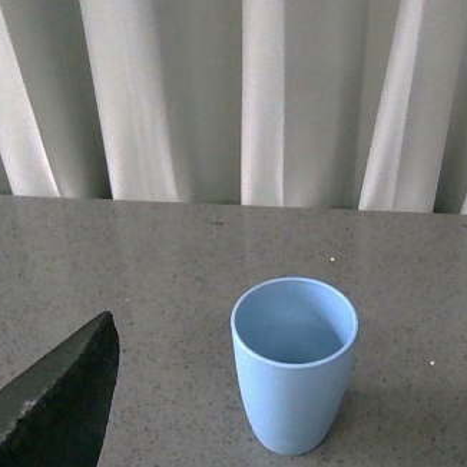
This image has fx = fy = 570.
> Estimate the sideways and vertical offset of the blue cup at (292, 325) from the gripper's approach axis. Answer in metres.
Left by 0.012m, then down by 0.199m.
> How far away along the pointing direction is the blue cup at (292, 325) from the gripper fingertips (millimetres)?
Around 230mm.
